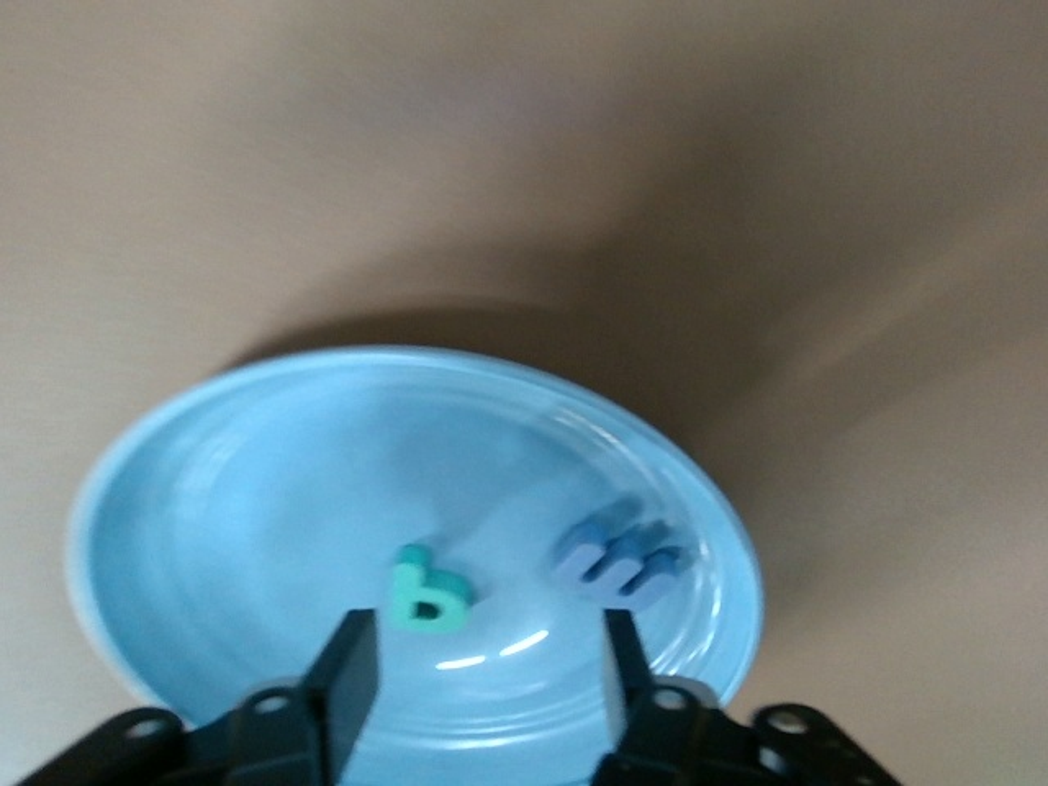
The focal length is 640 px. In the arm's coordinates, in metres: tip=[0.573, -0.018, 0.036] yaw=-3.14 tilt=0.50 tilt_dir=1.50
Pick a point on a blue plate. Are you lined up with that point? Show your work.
Blue plate: pixel (252, 514)
Spot straight below the gripper: (498, 538)
Error right in the picture ≈ -0.074 m
Error up in the picture ≈ 0.011 m
Picture right, in the arm's axes = (cos(yaw), sin(yaw)) = (cos(-3.14), sin(-3.14)) = (-1.000, -0.002)
Picture up, in the arm's axes = (-sin(yaw), cos(yaw)) = (0.002, -1.000)
Move = error right × picture right + error up × picture up = -0.074 × (-1.000, -0.002) + 0.011 × (0.002, -1.000) = (0.074, -0.011) m
Target = tip + move = (0.573, -0.018) + (0.074, -0.011) = (0.647, -0.029) m
Distance to move = √(0.074² + (-0.011)²) = 0.075 m
Lined up (within 0.02 m)? 0.075 ≥ 0.02, so no
